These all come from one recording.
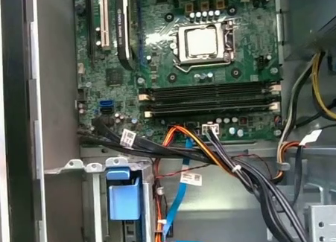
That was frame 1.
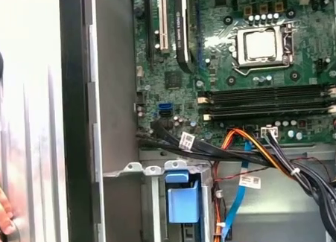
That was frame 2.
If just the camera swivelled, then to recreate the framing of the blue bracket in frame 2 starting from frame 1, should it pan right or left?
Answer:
left
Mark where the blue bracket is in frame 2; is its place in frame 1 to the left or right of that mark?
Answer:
left
